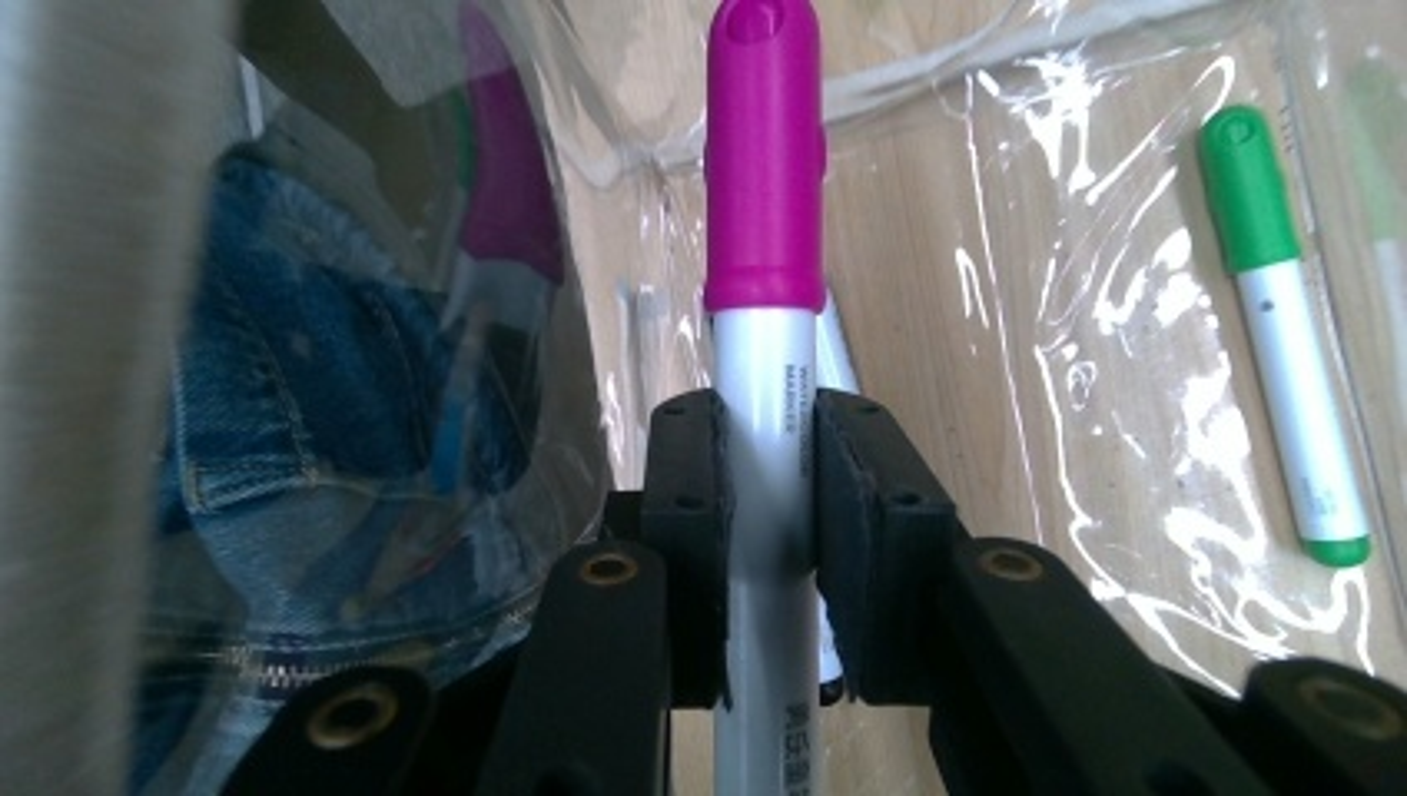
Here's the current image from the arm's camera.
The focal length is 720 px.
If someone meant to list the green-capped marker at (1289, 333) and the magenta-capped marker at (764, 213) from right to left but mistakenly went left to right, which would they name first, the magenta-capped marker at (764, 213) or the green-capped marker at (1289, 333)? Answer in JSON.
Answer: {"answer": "the magenta-capped marker"}
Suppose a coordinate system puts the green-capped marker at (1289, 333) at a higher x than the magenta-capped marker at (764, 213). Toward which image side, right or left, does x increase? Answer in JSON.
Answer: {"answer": "right"}
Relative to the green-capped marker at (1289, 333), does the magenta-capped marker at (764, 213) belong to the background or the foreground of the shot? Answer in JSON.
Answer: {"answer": "the foreground"}
